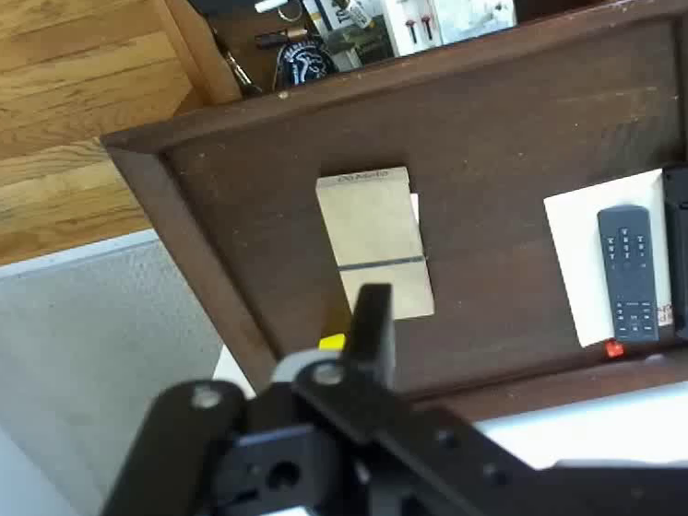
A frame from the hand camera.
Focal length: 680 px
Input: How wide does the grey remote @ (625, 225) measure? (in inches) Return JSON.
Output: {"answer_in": 1.7}
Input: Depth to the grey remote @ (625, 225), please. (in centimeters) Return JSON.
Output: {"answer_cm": 60.1}
